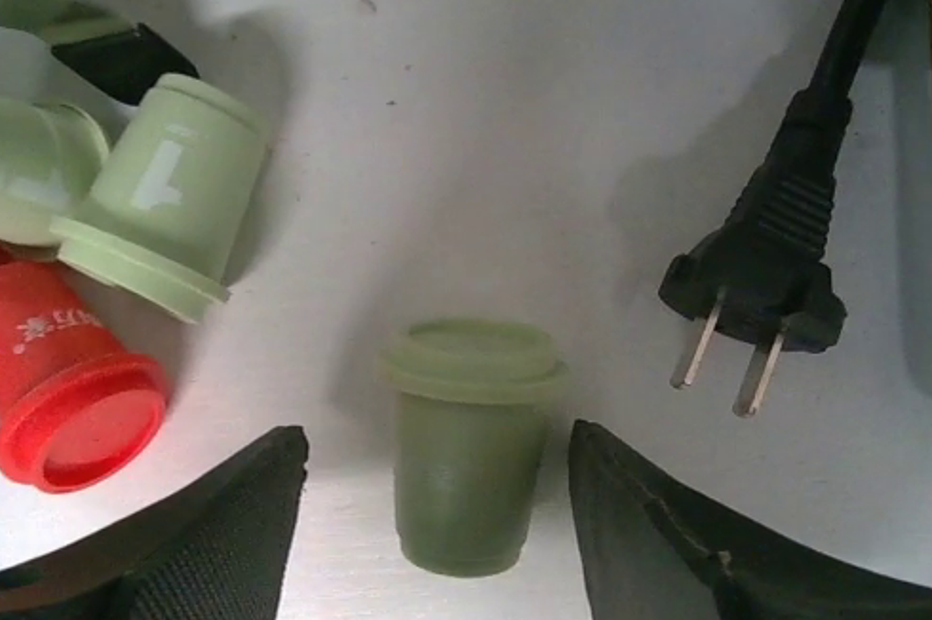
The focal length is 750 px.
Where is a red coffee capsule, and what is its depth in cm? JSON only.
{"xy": [75, 400], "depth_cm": 14.1}
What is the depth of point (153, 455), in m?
0.170
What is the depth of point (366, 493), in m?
0.160
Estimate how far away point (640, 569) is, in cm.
9.6
